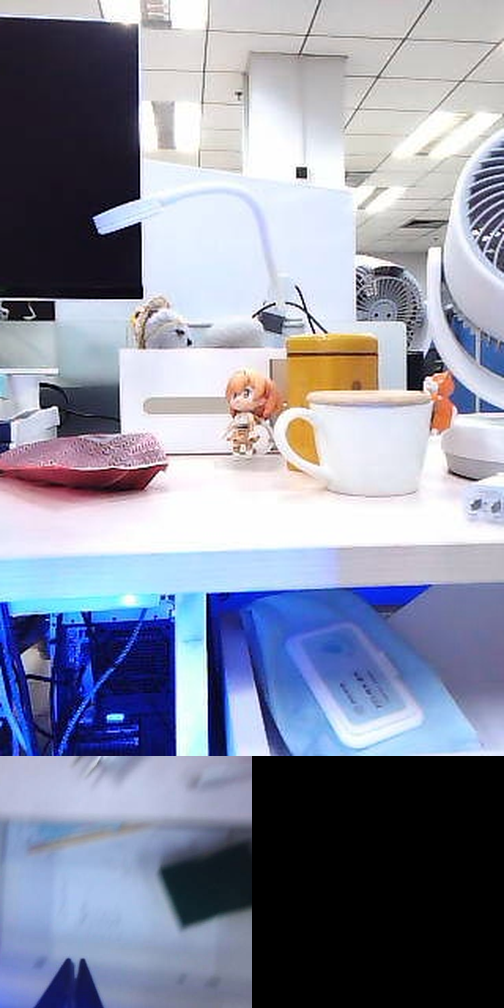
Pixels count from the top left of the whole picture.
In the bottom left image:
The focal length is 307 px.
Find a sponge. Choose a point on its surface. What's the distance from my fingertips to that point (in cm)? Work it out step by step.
Where the fingertips would meet: at (74, 964), depth ≈ 9.6 cm
Sponge: at (216, 882), depth ≈ 33.9 cm
Ahead = object depth - fingertip depth = 33.9 - 9.6 = 24.3 cm
Right of the fingertips ≈ 13.3 cm
Down from the fingertips ≈ 0.4 cm
Total distance = √(ahead² + right² + down²) = √(24.3² + 13.3² + 0.4²) = 27.7 cm
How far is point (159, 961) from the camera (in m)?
0.362
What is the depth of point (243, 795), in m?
0.202
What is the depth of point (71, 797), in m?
0.221
